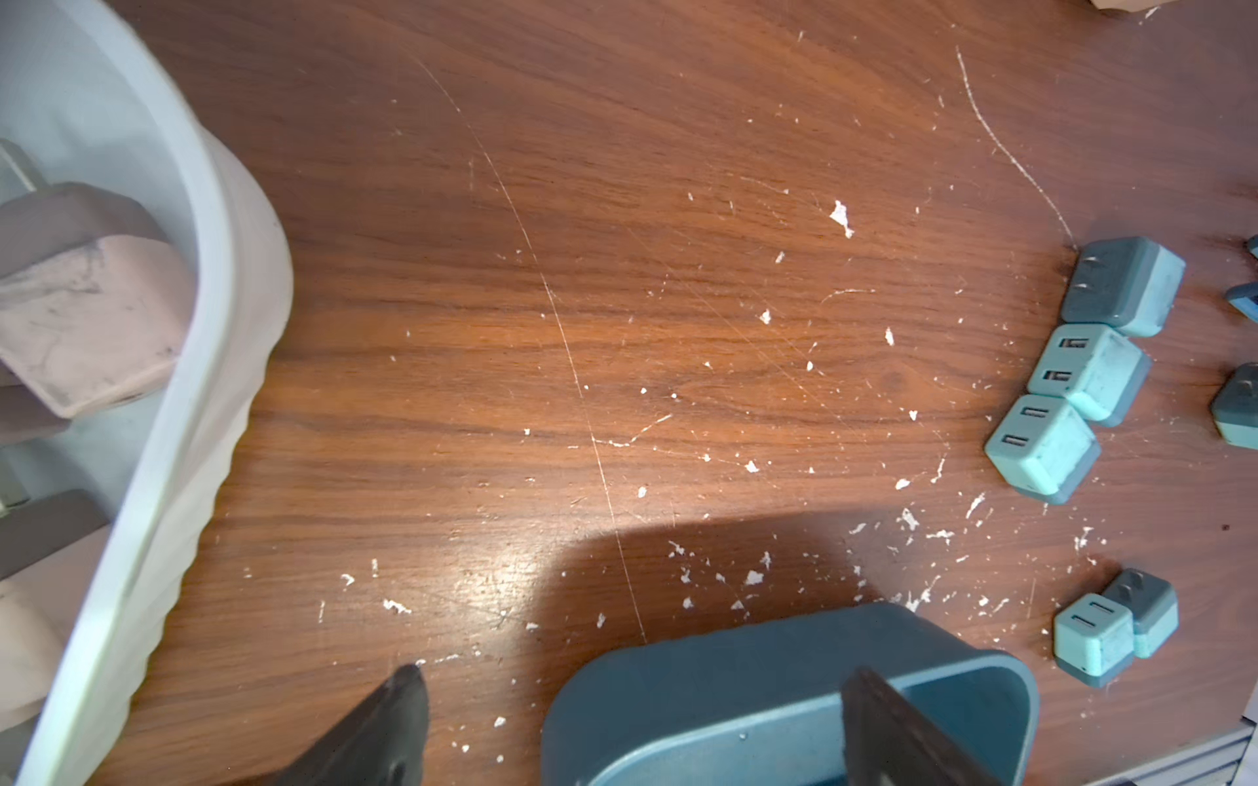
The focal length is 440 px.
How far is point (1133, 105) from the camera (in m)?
0.230
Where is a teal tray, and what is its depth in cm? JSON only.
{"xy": [749, 686], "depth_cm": 17.7}
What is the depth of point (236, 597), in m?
0.160
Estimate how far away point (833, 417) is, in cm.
22.1
